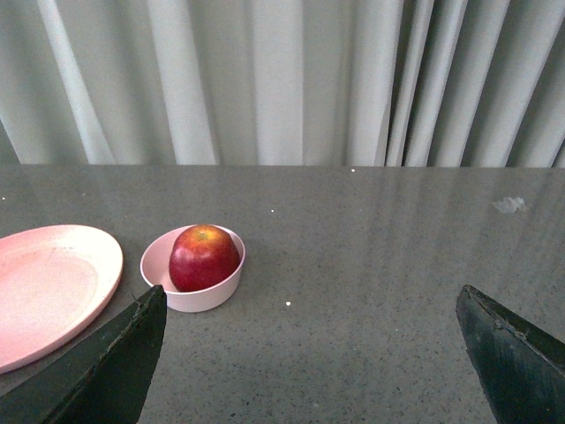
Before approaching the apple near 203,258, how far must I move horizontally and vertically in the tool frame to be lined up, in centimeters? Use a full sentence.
The alignment correction needed for the apple near 203,258 in the tool frame is 9.4 cm left and 15.9 cm down.

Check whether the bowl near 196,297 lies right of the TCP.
No.

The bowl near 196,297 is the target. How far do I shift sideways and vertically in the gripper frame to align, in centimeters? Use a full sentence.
The alignment correction needed for the bowl near 196,297 in the gripper's frame is 9.9 cm left and 18.7 cm down.

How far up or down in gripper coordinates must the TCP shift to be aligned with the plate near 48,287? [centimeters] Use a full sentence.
For the arm to point straight at the plate near 48,287, its up/down shift in the end effector's frame is 22.0 cm down.

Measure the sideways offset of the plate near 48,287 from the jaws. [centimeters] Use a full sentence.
The lateral offset of the plate near 48,287 from the gripper fingertips is 29.6 cm left.

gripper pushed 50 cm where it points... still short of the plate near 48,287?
No.

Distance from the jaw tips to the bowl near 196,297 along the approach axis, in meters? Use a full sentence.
Moving straight along its axis, the tool tip reaches the level of the bowl near 196,297 after 0.199 m.

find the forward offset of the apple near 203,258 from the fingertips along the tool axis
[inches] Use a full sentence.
Counting only the direction the gripper points, the apple near 203,258 is ahead of the jaw tips by 9.0 in.

